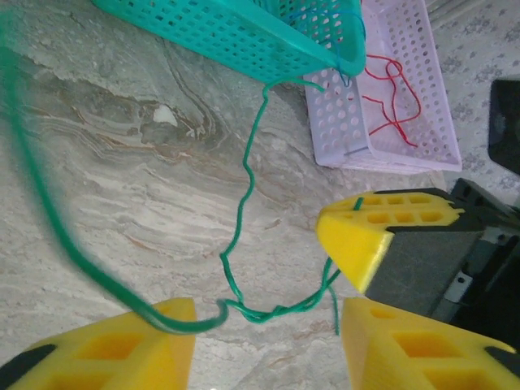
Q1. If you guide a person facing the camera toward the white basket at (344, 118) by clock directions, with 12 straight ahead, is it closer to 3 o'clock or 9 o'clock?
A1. 9 o'clock

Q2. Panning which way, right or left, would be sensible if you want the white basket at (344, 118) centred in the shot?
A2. right

